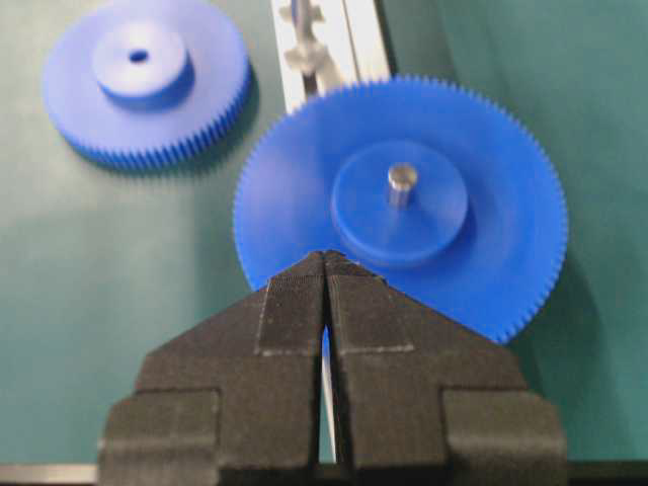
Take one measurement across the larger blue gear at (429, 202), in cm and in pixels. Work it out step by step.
Physical size ~ 14.2 cm
Opposite edges: (247, 162), (567, 233)
Size in pixels = sqrt((567 - 247)**2 + (233 - 162)**2) = 328 px
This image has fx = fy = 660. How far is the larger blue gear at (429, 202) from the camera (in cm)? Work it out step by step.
Distance from the camera = focal length * physical size / size in pixels = 660 * 14.2 / 328 = 28.6 cm
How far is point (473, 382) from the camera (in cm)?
8.4
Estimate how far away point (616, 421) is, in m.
0.286
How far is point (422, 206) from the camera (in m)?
0.274
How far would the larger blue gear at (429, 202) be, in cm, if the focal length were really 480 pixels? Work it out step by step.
Distance from the camera = focal length * physical size / size in pixels = 480 * 14.2 / 328 = 20.8 cm
